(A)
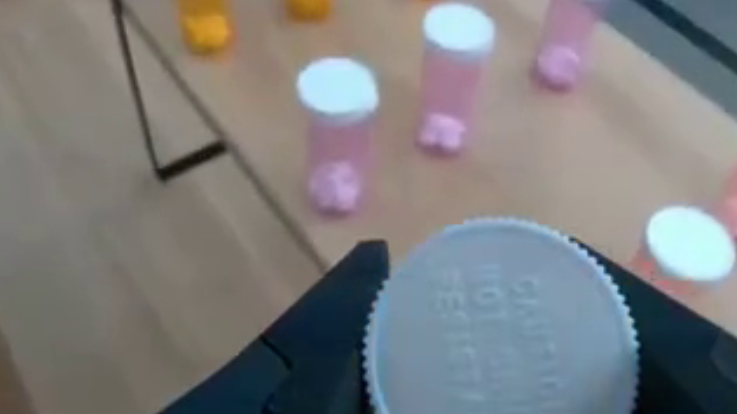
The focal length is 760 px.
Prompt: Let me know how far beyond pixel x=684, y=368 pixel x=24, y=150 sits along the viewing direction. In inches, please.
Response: 16.9 in

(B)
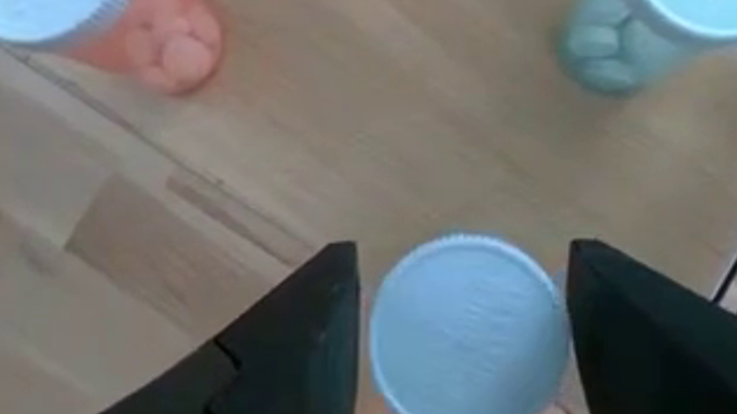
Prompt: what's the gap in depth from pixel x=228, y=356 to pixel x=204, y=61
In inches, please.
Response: 3.4 in

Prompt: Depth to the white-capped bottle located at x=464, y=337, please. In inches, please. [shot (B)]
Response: 3.9 in

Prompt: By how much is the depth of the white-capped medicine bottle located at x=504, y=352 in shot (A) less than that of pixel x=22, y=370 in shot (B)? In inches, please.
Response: 9.7 in

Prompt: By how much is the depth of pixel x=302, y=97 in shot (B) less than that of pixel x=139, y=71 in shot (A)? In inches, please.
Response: 15.1 in

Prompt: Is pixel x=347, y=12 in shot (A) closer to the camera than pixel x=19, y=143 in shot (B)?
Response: No

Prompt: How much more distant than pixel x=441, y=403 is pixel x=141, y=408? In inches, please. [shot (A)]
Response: 12.9 in

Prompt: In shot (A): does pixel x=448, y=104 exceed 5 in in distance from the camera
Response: Yes

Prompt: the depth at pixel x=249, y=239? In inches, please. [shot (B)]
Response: 12.3 in

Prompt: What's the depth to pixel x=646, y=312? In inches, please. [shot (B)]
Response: 3.1 in

